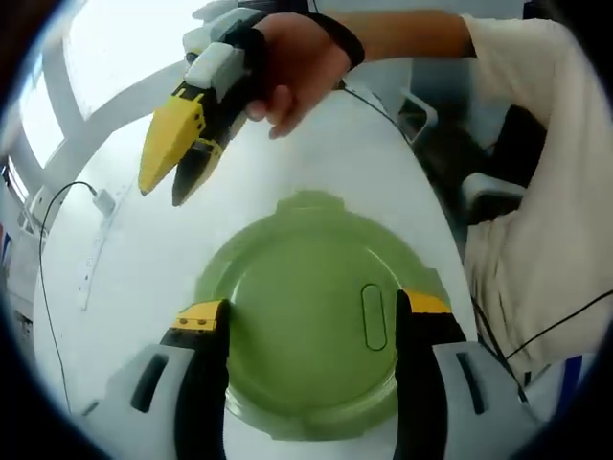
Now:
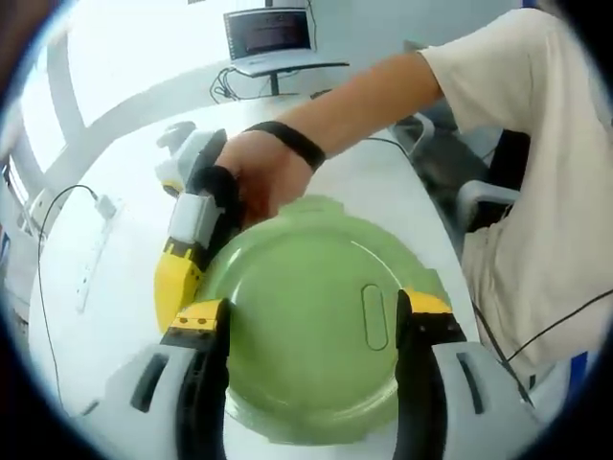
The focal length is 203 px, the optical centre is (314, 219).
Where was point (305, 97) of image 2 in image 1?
hidden
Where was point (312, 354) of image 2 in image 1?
[308, 358]
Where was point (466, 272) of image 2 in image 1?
[469, 268]
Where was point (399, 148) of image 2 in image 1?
[402, 134]
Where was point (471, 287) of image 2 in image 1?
[473, 285]
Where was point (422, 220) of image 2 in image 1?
[424, 216]
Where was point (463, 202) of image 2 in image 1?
[466, 195]
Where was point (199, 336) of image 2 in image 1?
on the gripper
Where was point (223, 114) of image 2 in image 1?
hidden
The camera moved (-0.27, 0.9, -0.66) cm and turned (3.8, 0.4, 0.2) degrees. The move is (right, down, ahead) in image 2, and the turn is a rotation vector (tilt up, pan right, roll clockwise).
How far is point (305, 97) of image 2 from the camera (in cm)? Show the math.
Match in image 1: hidden, so can't triangulate
Estimated depth ≈ 56.9 cm
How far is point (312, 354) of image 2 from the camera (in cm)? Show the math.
Match in image 1: (308, 358)
Lens distortion: too large to triangulate
Estimated depth ≈ 10.0 cm
